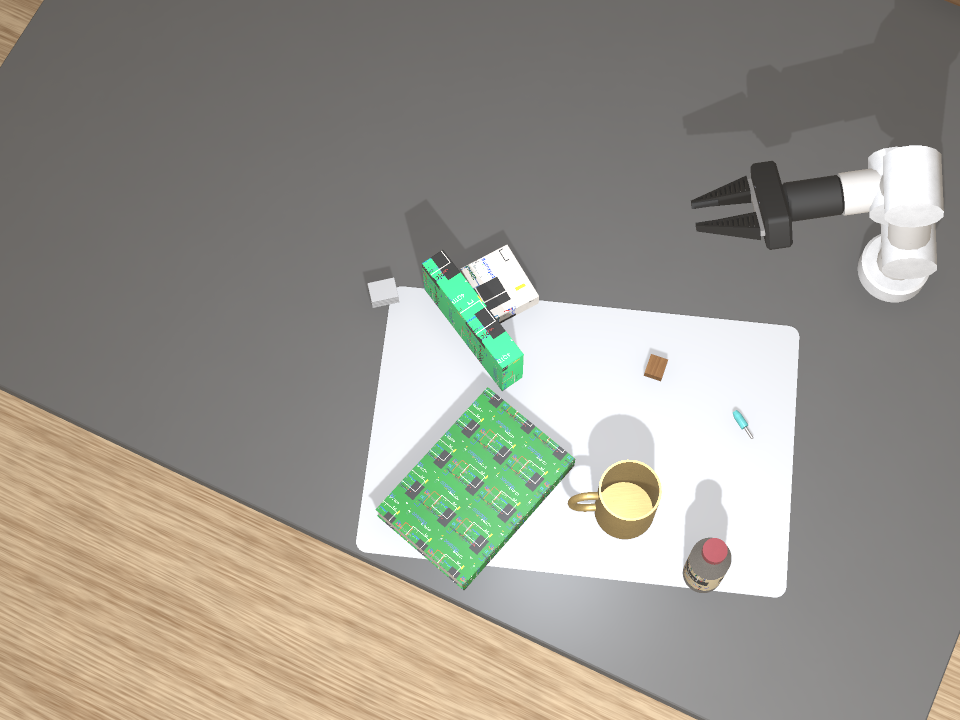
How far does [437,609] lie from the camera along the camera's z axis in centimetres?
284.1

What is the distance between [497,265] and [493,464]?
0.917ft

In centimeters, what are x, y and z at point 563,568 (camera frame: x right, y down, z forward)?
(10.7, 26.6, 213.1)

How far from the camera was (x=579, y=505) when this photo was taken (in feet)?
6.970

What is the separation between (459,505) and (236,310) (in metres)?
0.415

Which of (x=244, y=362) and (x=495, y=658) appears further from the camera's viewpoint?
(x=495, y=658)

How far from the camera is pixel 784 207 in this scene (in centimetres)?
207.4

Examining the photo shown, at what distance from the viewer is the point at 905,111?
2.350 metres

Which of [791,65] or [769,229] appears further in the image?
[791,65]

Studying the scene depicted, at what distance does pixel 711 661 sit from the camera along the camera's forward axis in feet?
6.860

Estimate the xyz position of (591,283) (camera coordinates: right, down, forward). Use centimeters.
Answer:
(15.1, -10.4, 226.5)

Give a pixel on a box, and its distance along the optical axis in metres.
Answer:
(472, 320), 2.149 metres

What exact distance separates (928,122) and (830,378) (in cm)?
41.4

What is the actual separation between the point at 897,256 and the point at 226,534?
1304mm

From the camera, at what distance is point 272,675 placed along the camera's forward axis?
2.805 meters

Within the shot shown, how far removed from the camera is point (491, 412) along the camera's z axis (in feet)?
7.113

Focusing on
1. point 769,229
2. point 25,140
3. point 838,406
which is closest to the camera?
point 769,229

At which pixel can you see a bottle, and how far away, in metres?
(707,565), 2.020 metres

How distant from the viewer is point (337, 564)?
2868 millimetres
